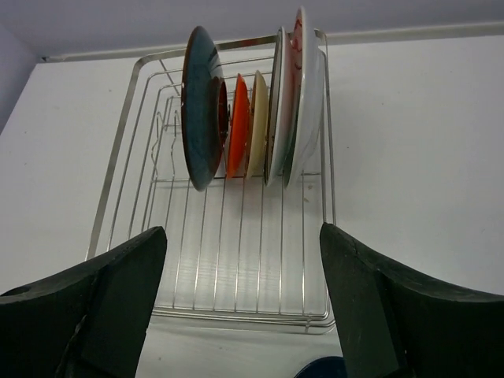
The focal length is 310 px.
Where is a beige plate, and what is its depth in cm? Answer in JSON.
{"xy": [257, 122], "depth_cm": 36.9}
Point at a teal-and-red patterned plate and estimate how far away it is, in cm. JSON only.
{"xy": [201, 110], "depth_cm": 34.6}
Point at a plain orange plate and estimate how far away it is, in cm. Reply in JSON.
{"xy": [239, 126], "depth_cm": 37.9}
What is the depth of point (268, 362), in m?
0.394
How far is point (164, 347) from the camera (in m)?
0.429
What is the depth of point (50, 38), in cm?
71.6
